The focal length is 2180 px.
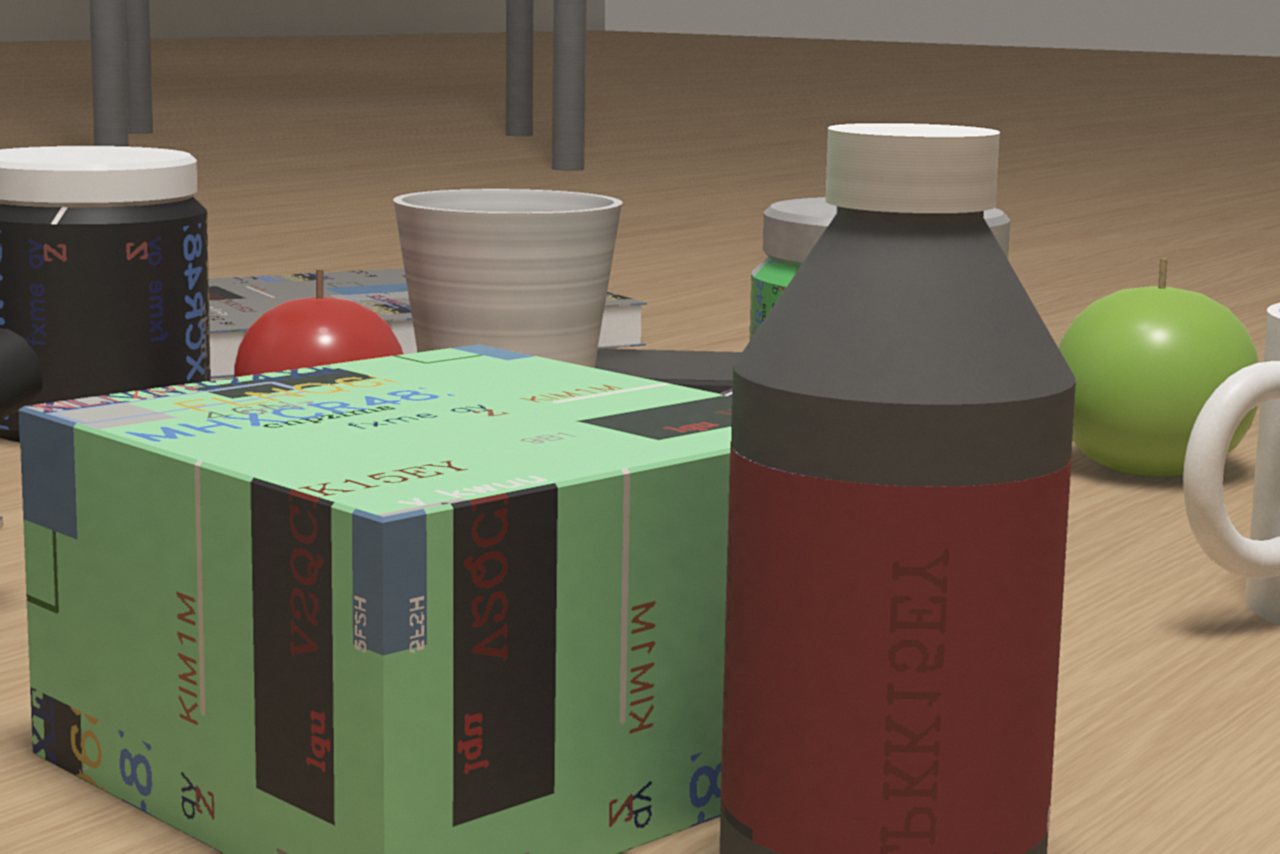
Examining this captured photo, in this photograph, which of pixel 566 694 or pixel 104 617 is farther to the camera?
pixel 104 617

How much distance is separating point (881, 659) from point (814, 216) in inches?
10.35

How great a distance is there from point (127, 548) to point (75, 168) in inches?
13.74

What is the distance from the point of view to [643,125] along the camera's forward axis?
7.898 feet

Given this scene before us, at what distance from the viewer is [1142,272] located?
1.28 metres

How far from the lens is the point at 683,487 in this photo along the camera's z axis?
16.49 inches

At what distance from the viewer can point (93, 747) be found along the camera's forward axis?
0.45 m

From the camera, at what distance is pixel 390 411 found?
0.46m

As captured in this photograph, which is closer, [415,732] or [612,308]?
[415,732]

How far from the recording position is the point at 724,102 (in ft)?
9.37

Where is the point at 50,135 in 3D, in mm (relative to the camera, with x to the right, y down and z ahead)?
(-573, -283, 2118)

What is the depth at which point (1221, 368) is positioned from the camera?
2.365 feet

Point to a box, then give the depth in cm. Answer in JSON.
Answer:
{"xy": [386, 604], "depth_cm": 37.2}

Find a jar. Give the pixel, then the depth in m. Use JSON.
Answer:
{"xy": [104, 269], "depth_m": 0.752}

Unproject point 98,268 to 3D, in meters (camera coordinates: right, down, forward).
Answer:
(-0.187, -0.055, 0.752)

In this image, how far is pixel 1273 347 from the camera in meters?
0.58

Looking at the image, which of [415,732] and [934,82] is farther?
[934,82]

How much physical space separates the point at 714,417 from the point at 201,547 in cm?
11.1

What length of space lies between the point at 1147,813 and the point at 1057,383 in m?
0.12
